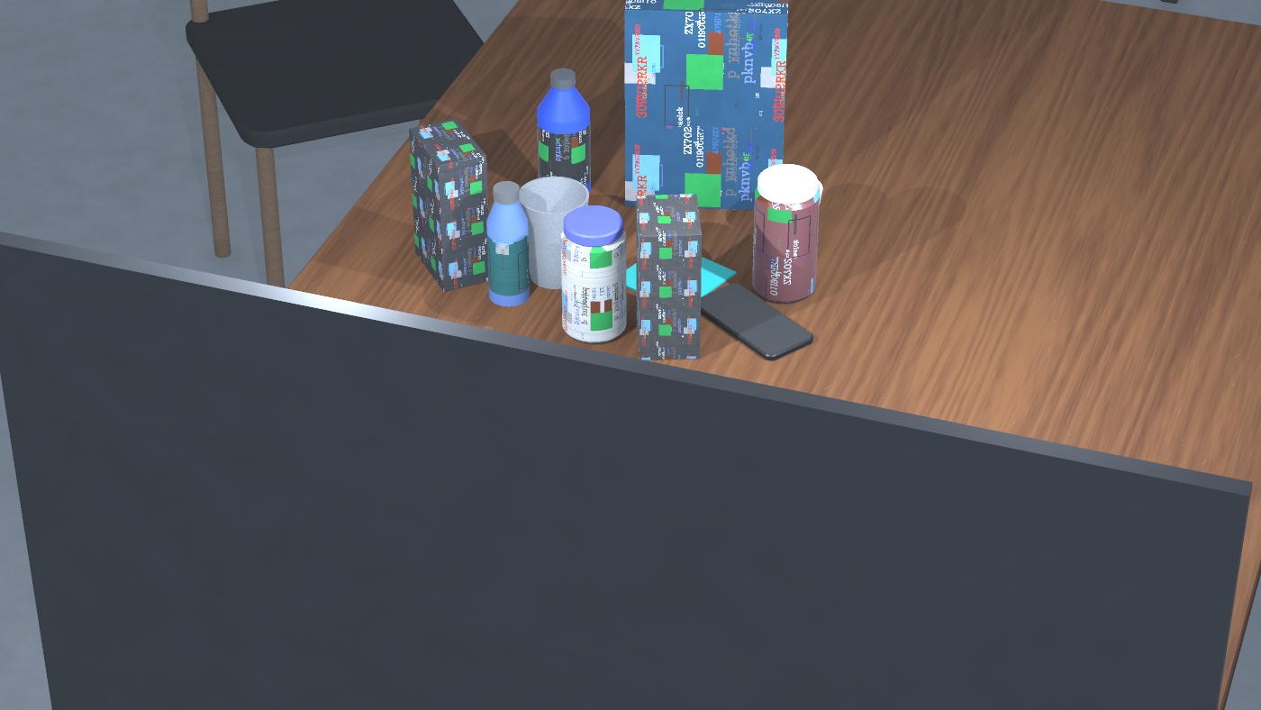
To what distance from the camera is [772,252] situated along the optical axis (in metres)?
3.349

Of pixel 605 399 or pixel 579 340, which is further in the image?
pixel 579 340

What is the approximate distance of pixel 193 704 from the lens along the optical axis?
9.768ft

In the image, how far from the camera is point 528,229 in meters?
3.373

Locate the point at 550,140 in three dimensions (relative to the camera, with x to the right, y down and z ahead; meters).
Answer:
(-0.097, -0.262, 3.527)

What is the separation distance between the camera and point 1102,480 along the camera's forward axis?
7.999ft

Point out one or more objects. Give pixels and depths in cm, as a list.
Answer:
- jar (594,274): 326.2 cm

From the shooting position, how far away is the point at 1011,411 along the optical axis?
3215mm

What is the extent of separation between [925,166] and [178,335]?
1250mm

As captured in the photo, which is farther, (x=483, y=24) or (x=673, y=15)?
(x=483, y=24)

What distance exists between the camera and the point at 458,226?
3367mm

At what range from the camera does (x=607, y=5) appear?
13.092ft

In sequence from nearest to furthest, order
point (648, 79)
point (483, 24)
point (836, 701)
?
point (836, 701) → point (648, 79) → point (483, 24)

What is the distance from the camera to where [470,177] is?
3.337 metres

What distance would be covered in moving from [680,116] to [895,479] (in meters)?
1.066

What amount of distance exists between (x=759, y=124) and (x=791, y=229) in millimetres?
210

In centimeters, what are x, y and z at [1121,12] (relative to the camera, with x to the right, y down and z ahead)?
(67.5, -47.1, 397.4)

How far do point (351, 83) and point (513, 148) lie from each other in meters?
0.961
